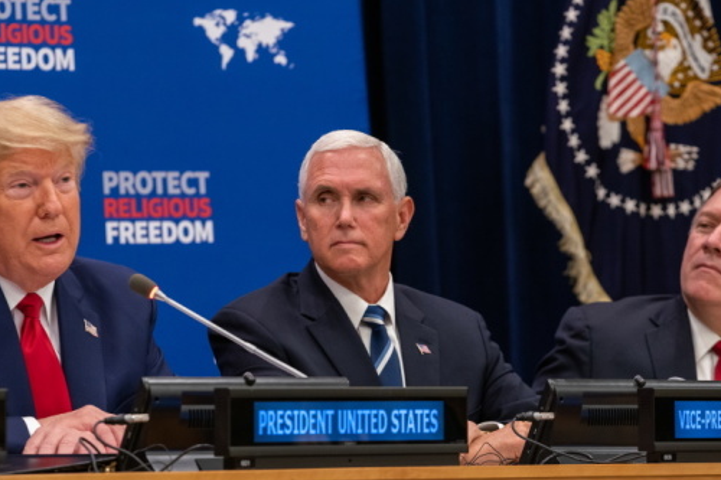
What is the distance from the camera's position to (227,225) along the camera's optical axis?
848cm

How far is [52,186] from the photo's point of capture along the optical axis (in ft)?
21.3

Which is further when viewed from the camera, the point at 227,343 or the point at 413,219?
the point at 413,219

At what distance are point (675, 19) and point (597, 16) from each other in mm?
360

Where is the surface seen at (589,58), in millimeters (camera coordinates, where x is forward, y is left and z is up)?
(9689, -784, 624)

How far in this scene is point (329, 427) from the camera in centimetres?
413

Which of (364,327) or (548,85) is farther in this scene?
(548,85)

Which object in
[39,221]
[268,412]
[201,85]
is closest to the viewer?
[268,412]

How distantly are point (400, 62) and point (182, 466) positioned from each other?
4978mm

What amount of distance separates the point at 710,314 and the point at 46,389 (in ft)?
7.51

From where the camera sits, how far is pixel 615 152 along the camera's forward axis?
384 inches

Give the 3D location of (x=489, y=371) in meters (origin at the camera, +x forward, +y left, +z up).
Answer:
(7.41, -0.34, -0.34)

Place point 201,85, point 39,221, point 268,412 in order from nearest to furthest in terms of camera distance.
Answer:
point 268,412
point 39,221
point 201,85

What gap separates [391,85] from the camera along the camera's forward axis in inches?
364

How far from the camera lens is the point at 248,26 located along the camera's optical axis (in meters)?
8.60

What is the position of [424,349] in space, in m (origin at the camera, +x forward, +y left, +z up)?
(7.17, -0.16, -0.28)

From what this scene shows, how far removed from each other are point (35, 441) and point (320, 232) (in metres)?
2.30

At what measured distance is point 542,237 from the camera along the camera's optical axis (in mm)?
9728

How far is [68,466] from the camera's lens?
4.25m

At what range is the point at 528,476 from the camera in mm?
4106

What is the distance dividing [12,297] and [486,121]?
11.5ft

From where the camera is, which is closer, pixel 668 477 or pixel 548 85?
pixel 668 477

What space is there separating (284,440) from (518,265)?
222 inches
